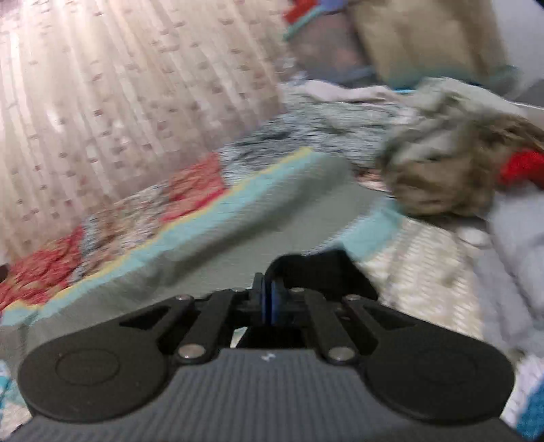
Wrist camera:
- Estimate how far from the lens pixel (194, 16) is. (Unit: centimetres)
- 95.4 centimetres
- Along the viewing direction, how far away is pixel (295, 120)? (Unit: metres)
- 0.970 metres
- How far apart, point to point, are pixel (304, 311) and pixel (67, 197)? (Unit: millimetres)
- 1496 millimetres
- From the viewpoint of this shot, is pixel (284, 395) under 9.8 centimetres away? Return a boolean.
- true
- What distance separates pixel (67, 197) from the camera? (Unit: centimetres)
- 107.5 centimetres
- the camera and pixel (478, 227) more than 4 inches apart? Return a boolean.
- true
